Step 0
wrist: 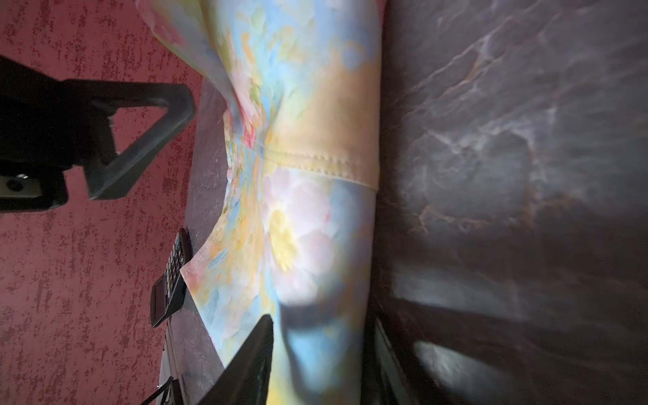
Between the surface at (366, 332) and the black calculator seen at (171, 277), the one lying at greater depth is the black calculator seen at (171, 277).
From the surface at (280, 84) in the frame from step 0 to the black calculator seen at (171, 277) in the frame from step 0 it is 47 cm.
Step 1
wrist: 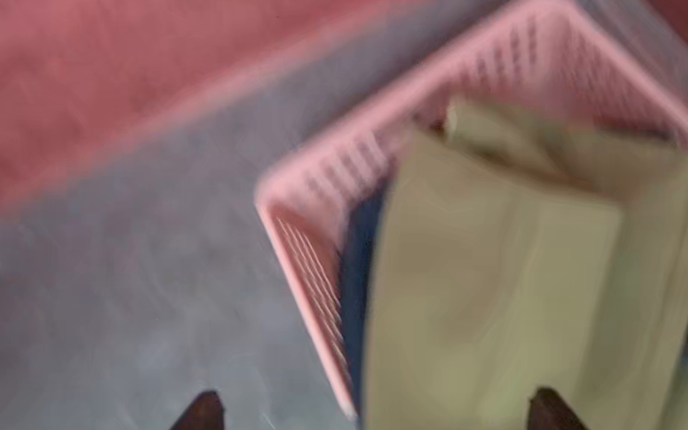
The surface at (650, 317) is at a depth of 22 cm.
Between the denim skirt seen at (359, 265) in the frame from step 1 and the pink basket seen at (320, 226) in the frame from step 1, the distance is 8 cm.
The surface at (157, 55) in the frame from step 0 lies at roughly 55 cm from the camera.
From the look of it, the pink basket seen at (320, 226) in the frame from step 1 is 40 cm from the camera.
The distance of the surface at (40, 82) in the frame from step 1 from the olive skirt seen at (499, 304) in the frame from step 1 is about 43 cm.
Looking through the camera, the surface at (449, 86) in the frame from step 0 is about 8 cm away.
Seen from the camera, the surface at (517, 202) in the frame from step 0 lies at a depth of 7 cm.
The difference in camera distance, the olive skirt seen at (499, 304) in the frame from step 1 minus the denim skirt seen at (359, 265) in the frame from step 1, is -11 cm.
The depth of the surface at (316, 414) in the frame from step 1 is 40 cm.
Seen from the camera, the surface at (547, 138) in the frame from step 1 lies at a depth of 28 cm.
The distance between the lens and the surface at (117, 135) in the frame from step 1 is 54 cm.
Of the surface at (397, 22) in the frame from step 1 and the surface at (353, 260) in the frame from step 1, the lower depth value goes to the surface at (353, 260) in the frame from step 1.
